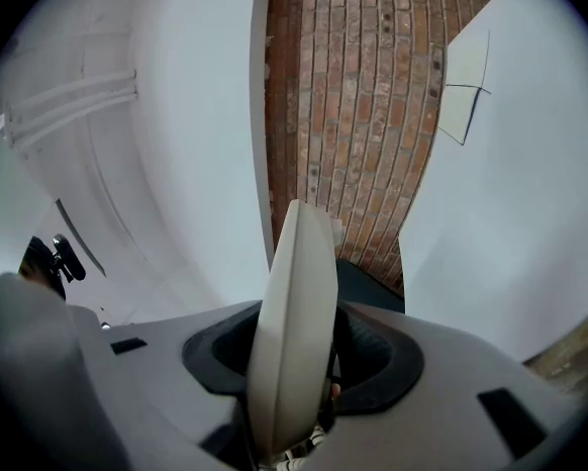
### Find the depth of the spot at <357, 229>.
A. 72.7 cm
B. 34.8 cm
A.

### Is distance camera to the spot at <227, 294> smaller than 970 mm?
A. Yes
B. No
B.

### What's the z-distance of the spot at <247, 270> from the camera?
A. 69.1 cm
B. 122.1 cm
B.

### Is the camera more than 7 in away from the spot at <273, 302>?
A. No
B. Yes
A.

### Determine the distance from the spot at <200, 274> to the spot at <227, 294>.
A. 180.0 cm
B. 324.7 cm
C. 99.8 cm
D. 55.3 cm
D.

